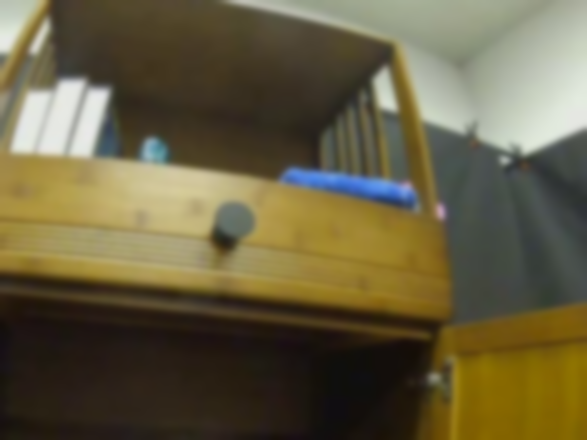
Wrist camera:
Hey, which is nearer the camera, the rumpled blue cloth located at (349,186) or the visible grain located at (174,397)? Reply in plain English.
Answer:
Of the visible grain located at (174,397) and the rumpled blue cloth located at (349,186), the one nearer the lens is the rumpled blue cloth.
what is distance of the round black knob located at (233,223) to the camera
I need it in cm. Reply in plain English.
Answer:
In this image, the depth of the round black knob located at (233,223) is roughly 43.5 cm.
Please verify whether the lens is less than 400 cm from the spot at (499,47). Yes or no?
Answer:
Yes.
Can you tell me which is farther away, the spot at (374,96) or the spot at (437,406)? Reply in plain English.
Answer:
Of the spot at (374,96) and the spot at (437,406), the camera is farther from the spot at (374,96).
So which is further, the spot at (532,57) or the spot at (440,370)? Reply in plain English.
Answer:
Of the spot at (532,57) and the spot at (440,370), the more remote from the camera is the spot at (532,57).
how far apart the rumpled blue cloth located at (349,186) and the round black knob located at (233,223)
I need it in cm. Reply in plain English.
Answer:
Measured point to point, the rumpled blue cloth located at (349,186) and the round black knob located at (233,223) are 20.3 cm apart.
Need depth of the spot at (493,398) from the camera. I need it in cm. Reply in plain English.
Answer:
Relative to the camera, the spot at (493,398) sits at a depth of 41.6 cm.
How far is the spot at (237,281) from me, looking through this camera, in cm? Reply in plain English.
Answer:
The range from the camera to the spot at (237,281) is 44.7 cm.
